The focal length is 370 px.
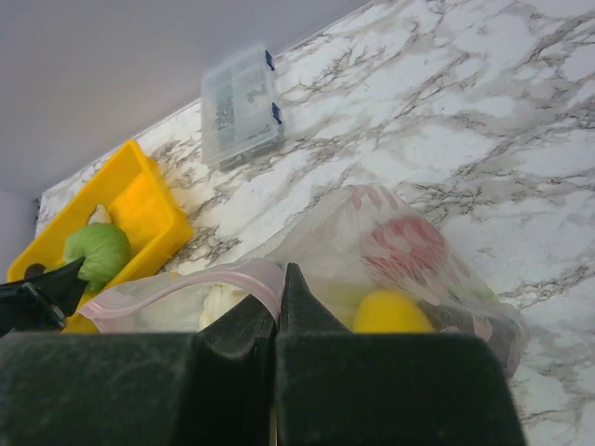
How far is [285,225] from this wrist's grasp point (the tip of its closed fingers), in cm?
37.3

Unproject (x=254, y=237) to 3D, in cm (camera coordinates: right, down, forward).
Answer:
(-6.7, 1.8, 53.9)

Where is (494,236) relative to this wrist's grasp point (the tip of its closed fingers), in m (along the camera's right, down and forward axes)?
(0.217, -0.007, 0.244)

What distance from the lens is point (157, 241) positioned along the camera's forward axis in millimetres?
541

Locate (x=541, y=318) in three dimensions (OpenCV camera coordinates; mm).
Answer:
(234, 90, 349)

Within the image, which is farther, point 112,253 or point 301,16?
point 301,16

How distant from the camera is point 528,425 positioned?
32.7cm

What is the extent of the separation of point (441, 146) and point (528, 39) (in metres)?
0.172

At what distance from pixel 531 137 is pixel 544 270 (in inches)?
6.10

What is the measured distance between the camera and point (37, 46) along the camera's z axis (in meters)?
0.569

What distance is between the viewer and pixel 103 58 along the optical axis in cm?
60.8

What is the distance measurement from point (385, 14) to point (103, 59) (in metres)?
0.471

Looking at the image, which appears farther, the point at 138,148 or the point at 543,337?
the point at 138,148

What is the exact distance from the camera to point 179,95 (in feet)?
2.319

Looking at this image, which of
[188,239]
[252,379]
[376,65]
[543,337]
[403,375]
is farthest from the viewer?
[188,239]

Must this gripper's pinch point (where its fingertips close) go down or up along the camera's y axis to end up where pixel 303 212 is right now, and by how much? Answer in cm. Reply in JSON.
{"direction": "up", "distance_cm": 3.7}

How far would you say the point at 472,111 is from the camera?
0.452 metres

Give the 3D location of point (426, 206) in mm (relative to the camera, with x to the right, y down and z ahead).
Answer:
(152, -22, 438)

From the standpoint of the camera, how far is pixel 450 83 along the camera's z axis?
48.0 centimetres

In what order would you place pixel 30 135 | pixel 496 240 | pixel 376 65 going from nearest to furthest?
pixel 496 240
pixel 376 65
pixel 30 135

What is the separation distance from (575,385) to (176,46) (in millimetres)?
702

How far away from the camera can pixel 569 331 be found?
0.337 meters

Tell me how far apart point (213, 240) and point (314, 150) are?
21.0cm

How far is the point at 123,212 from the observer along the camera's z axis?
697 mm

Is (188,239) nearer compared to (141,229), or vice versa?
(188,239)

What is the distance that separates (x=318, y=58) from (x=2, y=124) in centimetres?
60.9

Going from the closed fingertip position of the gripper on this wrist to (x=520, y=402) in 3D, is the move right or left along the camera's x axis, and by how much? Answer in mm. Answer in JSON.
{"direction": "right", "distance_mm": 211}
